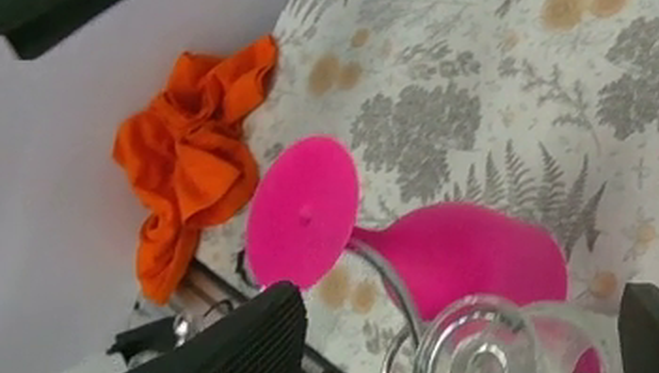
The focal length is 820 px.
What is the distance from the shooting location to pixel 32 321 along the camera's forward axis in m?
0.91

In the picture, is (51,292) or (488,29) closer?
(488,29)

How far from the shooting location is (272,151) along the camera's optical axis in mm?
844

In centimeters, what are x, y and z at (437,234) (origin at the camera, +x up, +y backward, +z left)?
(-2.5, -41.6, -5.7)

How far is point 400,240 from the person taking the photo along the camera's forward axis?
16.16 inches

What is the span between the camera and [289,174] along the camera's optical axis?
39.4cm

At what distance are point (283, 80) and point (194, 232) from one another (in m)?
0.18

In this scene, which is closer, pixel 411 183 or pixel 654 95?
pixel 654 95

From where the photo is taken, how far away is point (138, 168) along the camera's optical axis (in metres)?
0.89

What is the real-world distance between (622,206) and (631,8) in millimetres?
148

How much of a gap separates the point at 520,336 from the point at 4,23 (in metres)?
0.26

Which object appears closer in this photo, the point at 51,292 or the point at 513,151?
the point at 513,151

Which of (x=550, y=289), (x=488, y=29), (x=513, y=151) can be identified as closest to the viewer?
(x=550, y=289)

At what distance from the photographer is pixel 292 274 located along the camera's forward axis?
0.37m

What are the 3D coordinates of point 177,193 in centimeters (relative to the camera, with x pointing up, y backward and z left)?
(-0.7, -87.3, 15.0)

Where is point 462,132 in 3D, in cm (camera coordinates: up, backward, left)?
(4.3, -65.0, -10.9)

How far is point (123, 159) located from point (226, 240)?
14.2 cm

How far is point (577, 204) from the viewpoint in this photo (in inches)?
21.57

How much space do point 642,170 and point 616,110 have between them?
52 millimetres

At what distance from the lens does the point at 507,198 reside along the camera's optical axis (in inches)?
23.49

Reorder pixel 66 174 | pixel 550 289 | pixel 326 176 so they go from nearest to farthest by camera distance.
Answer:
pixel 326 176 → pixel 550 289 → pixel 66 174

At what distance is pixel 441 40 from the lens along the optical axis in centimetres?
69.8

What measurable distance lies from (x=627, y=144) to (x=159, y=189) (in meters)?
0.52
